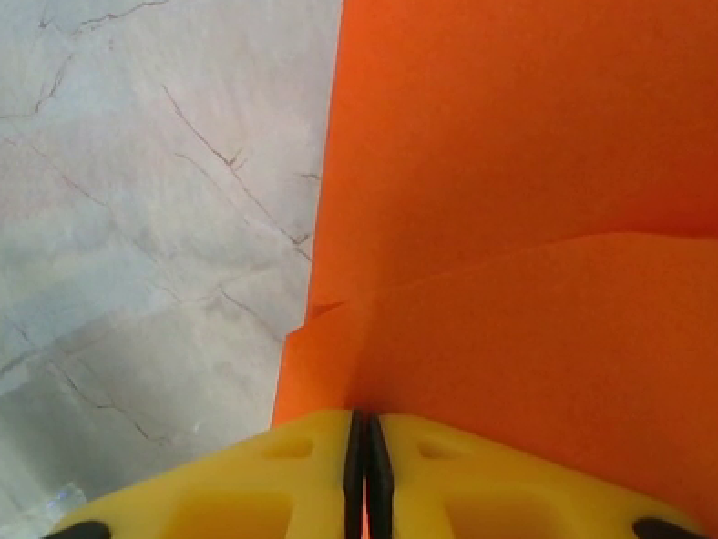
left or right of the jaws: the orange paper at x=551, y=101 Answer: right
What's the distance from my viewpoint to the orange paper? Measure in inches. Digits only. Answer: 2.4
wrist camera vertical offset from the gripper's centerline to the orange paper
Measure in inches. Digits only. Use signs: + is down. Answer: -2.0
